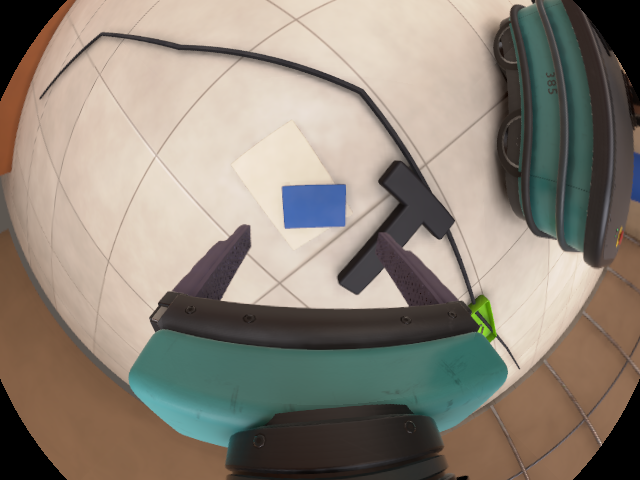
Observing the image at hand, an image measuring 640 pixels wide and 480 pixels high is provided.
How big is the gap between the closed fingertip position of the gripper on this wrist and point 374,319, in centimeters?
14.1

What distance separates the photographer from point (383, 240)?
195 millimetres

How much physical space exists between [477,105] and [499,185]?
17.8cm

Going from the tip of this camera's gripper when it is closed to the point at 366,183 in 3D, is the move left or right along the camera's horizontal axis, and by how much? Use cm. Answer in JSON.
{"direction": "right", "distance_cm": 8.0}

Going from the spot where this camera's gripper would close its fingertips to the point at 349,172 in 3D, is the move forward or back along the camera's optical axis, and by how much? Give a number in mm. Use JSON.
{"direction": "forward", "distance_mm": 109}

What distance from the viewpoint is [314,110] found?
0.912 feet

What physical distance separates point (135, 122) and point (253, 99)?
0.253 metres

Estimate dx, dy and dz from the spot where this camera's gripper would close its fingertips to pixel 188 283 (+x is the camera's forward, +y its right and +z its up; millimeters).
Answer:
(-111, -66, -24)

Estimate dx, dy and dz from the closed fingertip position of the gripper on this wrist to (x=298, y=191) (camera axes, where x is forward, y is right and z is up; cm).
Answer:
(10.8, -2.8, 7.4)

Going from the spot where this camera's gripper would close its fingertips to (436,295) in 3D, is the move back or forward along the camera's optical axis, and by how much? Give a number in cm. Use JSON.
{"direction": "back", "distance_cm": 10.1}

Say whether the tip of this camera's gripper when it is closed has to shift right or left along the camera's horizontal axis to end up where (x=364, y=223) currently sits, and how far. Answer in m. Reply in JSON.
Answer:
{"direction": "right", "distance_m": 0.080}

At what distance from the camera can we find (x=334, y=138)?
296mm

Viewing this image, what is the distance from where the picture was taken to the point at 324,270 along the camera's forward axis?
0.380 m

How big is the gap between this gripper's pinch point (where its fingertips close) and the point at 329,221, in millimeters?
133

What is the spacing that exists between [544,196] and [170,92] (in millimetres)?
667

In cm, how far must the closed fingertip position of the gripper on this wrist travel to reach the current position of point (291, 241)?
14.9

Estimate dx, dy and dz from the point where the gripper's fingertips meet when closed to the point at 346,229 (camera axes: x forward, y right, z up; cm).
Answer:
(14.4, 5.0, 1.7)

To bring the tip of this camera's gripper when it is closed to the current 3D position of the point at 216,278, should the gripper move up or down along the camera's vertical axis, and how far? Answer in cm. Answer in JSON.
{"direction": "down", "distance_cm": 2.4}

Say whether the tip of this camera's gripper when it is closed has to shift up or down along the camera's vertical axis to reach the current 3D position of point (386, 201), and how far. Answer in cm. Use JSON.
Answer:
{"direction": "up", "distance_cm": 6.4}

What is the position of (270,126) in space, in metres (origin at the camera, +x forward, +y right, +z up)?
(0.284, -0.076, 0.174)
